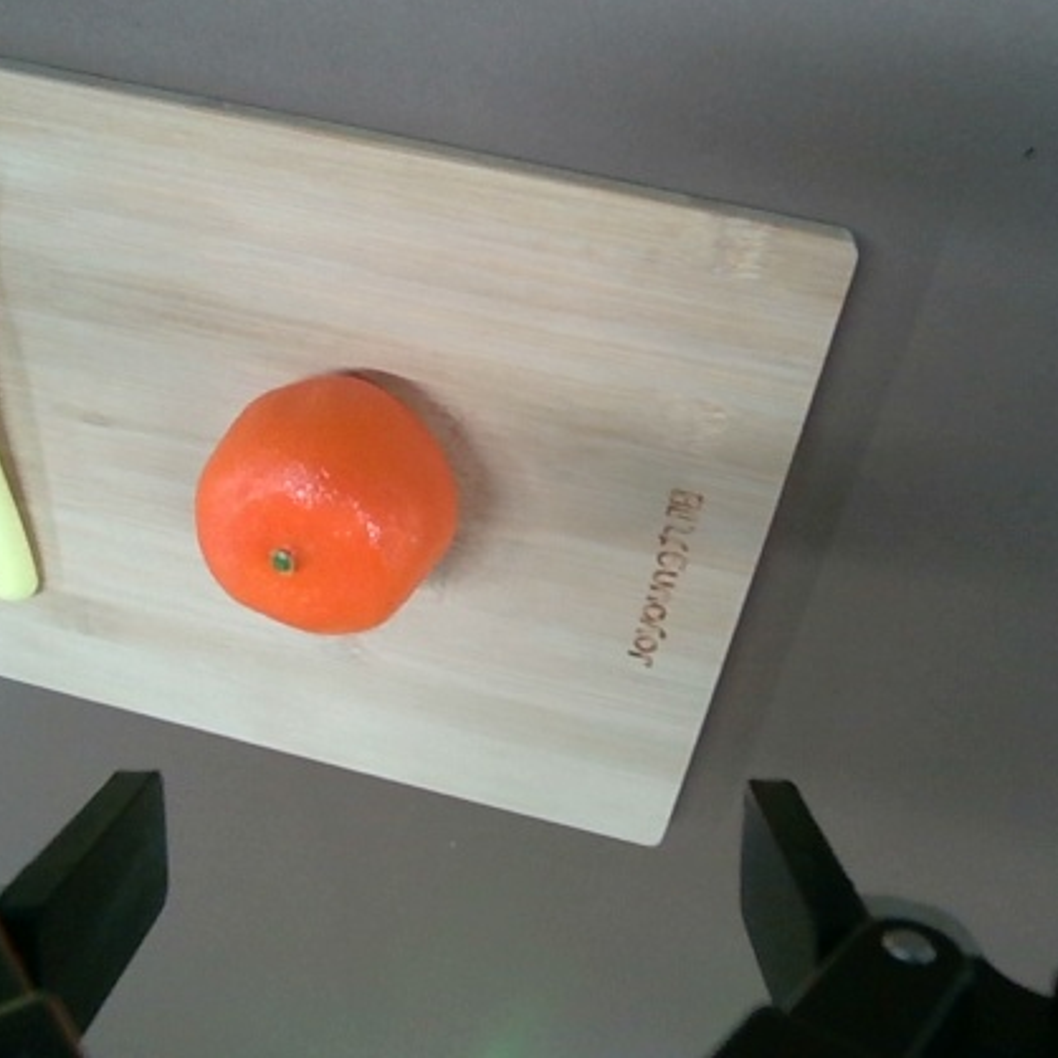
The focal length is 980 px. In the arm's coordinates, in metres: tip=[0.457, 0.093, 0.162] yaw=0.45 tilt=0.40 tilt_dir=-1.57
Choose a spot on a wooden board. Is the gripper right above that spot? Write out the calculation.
Wooden board: pixel (606, 348)
Spot straight below the gripper: (571, 448)
Gap right in the image ≈ 0.009 m
Gap up in the image ≈ 0.033 m
Image right, in the arm's axes = (cos(yaw), sin(yaw)) = (cos(0.45), sin(0.45)) = (0.900, 0.435)
Image up, in the arm's axes = (-sin(yaw), cos(yaw)) = (-0.435, 0.900)
Move = gap right × image right + gap up × image up = 0.009 × (0.900, 0.435) + 0.033 × (-0.435, 0.900) = (-0.006, 0.034) m
Target = tip + move = (0.457, 0.093) + (-0.006, 0.034) = (0.451, 0.127) m
Distance to move = √((-0.006)² + 0.034²) = 0.035 m
Lined up (within 0.02 m)? 0.035 ≥ 0.02, so no
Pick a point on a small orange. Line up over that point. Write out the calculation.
Small orange: pixel (325, 502)
Spot straight below the gripper: (571, 448)
Gap right in the image ≈ -0.060 m
Gap up in the image ≈ 0.004 m
Image right, in the arm's axes = (cos(yaw), sin(yaw)) = (cos(0.45), sin(0.45)) = (0.900, 0.435)
Image up, in the arm's axes = (-sin(yaw), cos(yaw)) = (-0.435, 0.900)
Move = gap right × image right + gap up × image up = -0.060 × (0.900, 0.435) + 0.004 × (-0.435, 0.900) = (-0.056, -0.022) m
Target = tip + move = (0.457, 0.093) + (-0.056, -0.022) = (0.401, 0.071) m
Distance to move = √((-0.056)² + (-0.022)²) = 0.060 m
Lined up already (within 0.02 m)? 0.060 ≥ 0.02, so no
